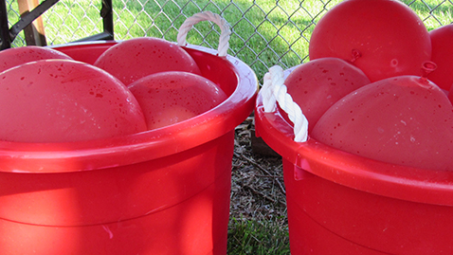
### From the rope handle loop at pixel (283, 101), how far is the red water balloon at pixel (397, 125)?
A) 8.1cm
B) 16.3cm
B

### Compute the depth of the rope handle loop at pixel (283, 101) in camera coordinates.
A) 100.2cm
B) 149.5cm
A

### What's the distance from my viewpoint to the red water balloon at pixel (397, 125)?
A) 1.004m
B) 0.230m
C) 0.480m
A

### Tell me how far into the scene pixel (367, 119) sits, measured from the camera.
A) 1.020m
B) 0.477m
A

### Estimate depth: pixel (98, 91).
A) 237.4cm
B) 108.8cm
B

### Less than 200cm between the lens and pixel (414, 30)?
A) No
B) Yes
B

